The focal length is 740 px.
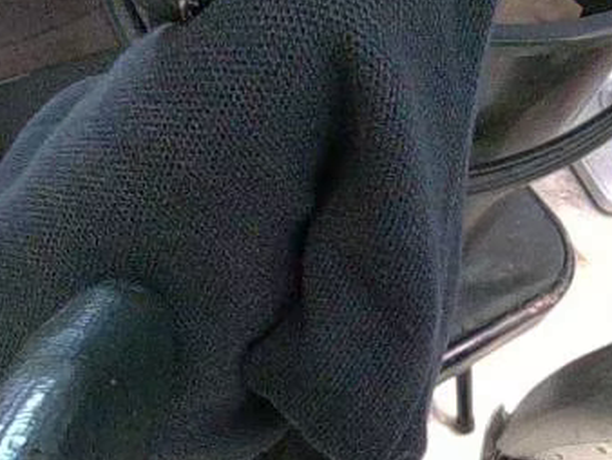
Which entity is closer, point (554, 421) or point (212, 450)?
point (212, 450)

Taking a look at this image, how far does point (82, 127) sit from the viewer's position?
9.8 cm

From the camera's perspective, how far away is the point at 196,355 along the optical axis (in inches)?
4.39

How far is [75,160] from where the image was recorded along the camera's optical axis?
0.096 metres

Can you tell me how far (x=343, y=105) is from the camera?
0.097 meters

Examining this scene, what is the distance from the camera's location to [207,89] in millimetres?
97

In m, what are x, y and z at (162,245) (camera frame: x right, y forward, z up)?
(-0.020, 0.104, -0.002)

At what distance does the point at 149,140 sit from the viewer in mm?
99

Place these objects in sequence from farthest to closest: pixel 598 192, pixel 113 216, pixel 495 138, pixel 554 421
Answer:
pixel 598 192 > pixel 554 421 > pixel 495 138 > pixel 113 216

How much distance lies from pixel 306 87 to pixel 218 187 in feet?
0.060

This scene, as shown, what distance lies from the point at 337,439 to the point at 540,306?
0.459 metres

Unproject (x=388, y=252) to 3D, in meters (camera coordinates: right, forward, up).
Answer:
(0.012, 0.102, -0.003)

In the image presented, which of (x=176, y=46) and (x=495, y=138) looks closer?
(x=176, y=46)

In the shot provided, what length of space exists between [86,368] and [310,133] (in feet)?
0.139

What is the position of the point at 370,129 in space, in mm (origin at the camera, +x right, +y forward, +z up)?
(8, 97, 13)

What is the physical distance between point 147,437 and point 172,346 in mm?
15

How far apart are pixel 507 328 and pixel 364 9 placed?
1.536ft

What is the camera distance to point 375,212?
0.330ft

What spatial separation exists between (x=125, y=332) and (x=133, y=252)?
0.58 inches

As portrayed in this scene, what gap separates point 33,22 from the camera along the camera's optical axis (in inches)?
26.33

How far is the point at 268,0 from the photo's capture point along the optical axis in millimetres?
92

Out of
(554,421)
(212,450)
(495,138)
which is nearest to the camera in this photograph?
(212,450)
